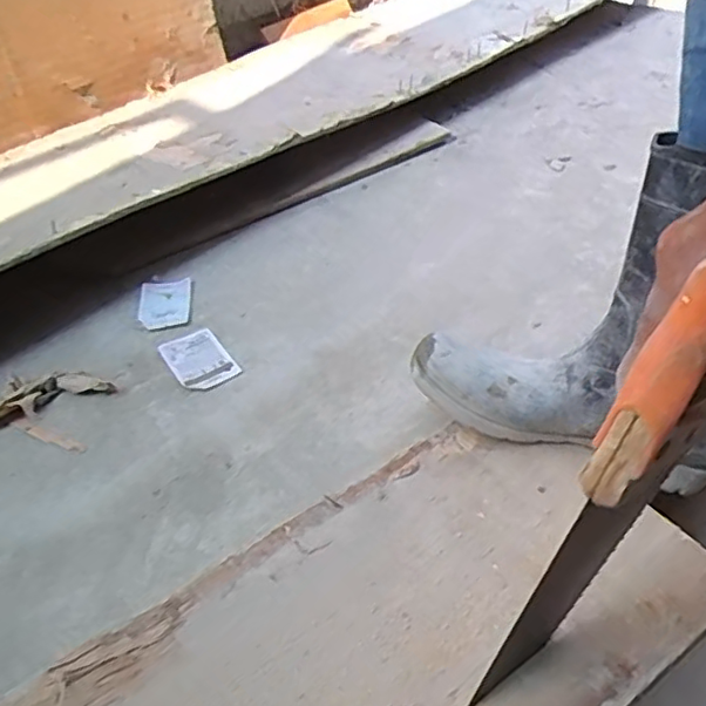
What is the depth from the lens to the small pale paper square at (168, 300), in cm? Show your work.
Edge pixels: (138, 304), (191, 304)
Real size across the line of sight ≈ 6.1 cm
Size in the image = 191 - 138 = 53 px
Focal length ≈ 690 px
Depth = focal length * real size / size in the image = 690 * 6.1 / 53 = 79.4 cm
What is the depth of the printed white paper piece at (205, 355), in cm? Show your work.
Edge pixels: (182, 337), (217, 386)
Real size across the line of sight ≈ 6.4 cm
Size in the image = sqrt((217 - 182)^2 + (386 - 337)^2) = 60 px
Depth = focal length * real size / size in the image = 690 * 6.4 / 60 = 73.6 cm
